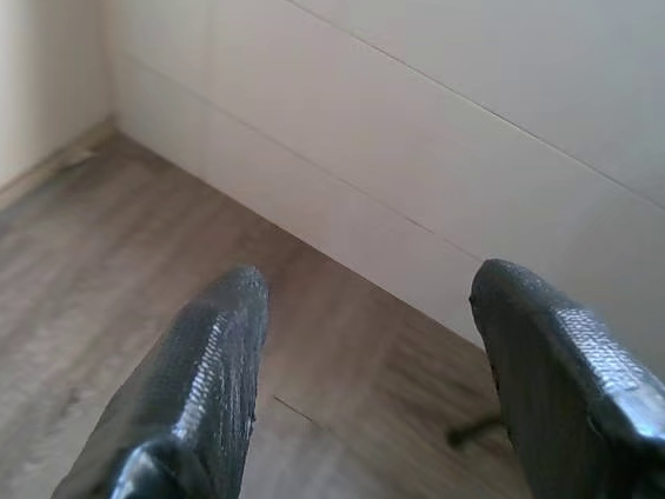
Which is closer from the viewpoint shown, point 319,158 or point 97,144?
point 319,158

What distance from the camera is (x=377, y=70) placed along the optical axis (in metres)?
0.641

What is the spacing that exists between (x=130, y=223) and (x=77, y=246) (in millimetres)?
98

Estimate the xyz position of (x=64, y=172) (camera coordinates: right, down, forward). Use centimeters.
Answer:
(-51.4, -14.7, 90.9)

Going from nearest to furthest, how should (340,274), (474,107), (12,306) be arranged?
(474,107)
(12,306)
(340,274)

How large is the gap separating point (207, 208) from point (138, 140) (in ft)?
0.732

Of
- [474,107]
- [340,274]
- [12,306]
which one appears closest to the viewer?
[474,107]

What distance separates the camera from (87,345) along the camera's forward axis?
2.498 feet

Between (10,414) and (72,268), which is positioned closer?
(10,414)

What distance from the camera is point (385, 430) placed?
0.818 metres

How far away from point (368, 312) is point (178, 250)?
0.377 meters

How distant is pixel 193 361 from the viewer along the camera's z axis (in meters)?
0.063

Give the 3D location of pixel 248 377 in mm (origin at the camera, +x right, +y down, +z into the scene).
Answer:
(-14, 22, 80)

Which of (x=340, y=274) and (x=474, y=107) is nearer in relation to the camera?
(x=474, y=107)

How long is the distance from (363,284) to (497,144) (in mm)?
413

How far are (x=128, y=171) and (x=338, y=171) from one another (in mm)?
442

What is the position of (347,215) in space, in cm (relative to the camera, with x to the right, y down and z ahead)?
(2.7, -6.0, 86.3)

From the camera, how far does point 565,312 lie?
71mm

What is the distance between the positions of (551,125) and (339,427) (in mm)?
558

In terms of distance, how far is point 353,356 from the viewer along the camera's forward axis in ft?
2.838

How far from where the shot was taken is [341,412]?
2.651 ft

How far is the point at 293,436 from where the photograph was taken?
761mm

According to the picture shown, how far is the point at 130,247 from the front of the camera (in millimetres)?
863
